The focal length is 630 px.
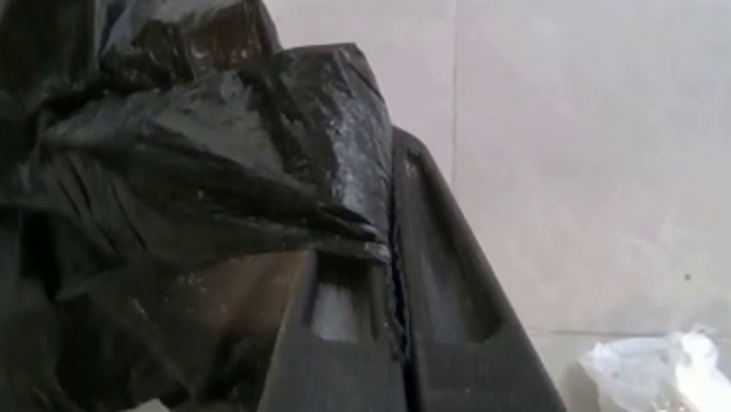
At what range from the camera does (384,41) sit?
1.752 feet

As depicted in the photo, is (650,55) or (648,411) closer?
(648,411)

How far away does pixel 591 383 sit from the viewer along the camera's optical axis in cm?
48.5

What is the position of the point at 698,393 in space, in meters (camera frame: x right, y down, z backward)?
(0.214, 0.120, -0.421)

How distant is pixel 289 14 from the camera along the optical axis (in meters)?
0.54

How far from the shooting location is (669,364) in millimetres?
431

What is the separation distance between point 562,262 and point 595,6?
21.2 cm

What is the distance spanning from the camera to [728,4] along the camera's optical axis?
0.51m

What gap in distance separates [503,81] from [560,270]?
158 mm

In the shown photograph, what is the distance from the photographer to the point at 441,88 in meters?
0.53

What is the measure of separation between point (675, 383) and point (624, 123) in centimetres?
19.9

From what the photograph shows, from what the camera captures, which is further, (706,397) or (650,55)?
(650,55)

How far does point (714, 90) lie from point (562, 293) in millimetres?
200

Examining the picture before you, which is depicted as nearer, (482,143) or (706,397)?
(706,397)

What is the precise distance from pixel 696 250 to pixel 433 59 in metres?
0.25

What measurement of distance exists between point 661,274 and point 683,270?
1.6 centimetres

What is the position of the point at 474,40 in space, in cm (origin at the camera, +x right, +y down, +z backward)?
(9.1, -13.9, -52.8)

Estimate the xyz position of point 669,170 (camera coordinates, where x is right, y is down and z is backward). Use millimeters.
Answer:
(236, -28, -500)

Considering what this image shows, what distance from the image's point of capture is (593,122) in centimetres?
51.0

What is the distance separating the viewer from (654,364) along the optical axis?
43.7cm

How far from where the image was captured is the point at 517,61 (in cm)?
52.2
